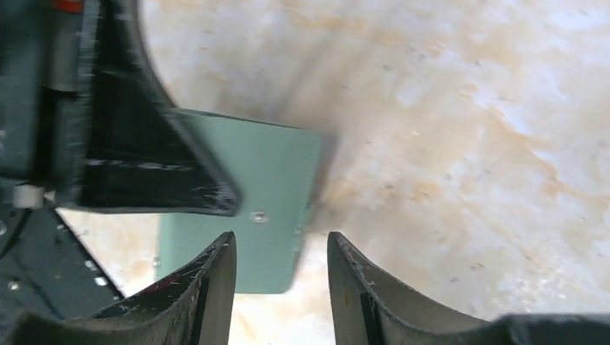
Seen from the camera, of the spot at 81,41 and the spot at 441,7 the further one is the spot at 441,7.
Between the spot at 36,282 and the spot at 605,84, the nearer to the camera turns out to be the spot at 605,84.
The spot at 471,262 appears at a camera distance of 198 mm.
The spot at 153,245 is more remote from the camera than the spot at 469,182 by 75 mm.
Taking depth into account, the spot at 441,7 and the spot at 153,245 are 247 mm apart.
